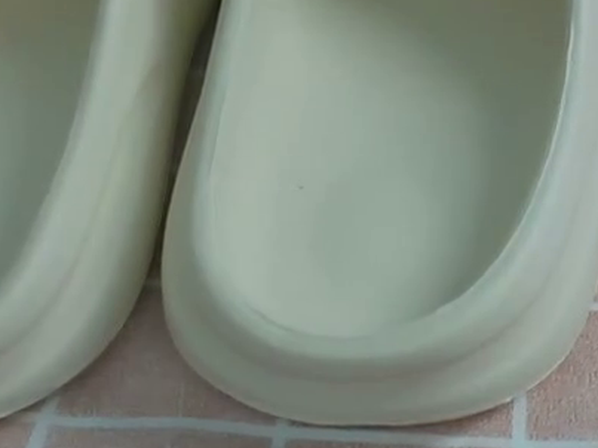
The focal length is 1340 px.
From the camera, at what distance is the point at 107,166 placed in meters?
0.282

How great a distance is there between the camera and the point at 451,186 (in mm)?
287

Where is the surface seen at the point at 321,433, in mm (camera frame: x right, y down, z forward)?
(5, 43, 273)

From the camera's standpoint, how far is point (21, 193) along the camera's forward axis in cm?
30.6

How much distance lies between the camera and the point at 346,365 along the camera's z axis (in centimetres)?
25.1

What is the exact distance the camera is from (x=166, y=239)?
28.0 cm

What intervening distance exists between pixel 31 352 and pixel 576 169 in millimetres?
115

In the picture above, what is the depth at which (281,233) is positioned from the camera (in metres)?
0.283

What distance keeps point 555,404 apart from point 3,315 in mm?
111

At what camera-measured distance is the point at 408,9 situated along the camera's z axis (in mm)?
321

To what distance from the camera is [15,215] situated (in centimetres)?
30.2

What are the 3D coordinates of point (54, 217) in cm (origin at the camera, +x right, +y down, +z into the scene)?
(-4.8, -0.1, 27.1)

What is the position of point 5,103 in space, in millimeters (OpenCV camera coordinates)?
(-69, -28, 323)

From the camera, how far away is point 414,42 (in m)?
0.314
